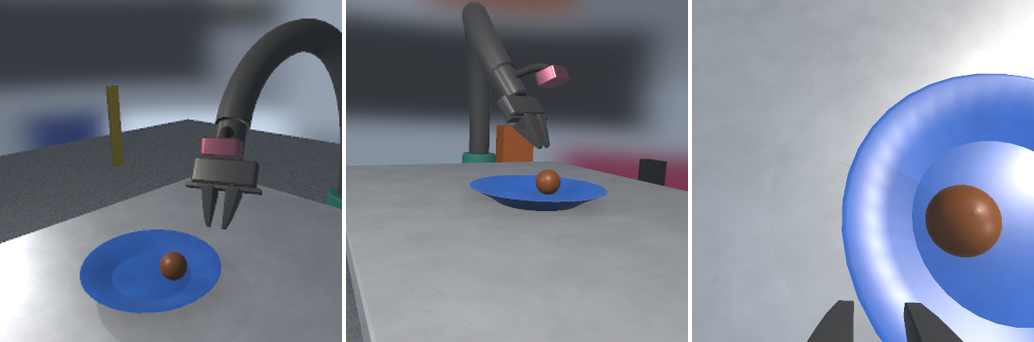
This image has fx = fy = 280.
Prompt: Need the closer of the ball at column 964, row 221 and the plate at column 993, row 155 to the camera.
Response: The ball

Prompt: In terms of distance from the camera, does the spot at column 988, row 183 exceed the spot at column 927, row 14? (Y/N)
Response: N

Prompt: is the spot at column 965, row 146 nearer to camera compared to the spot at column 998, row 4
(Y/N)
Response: Y

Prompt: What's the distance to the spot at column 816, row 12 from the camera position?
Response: 24.8 centimeters

